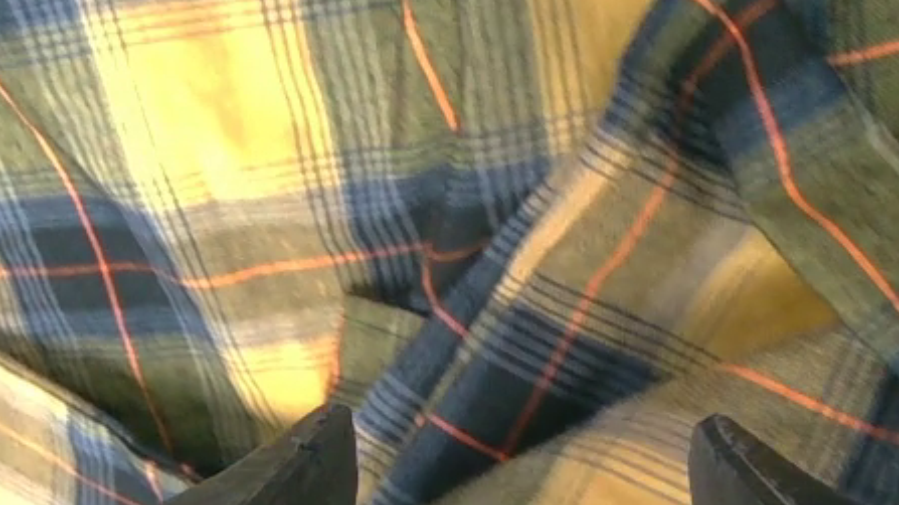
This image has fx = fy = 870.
Q: What's the range from the camera to the plaid cloth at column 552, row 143?
[A] 0.21 metres [B] 0.46 metres [C] 0.31 metres [D] 0.14 metres
A: A
Q: Is the plaid cloth within 0.018 metres of the gripper's line of approach?
[A] Yes [B] No
A: A
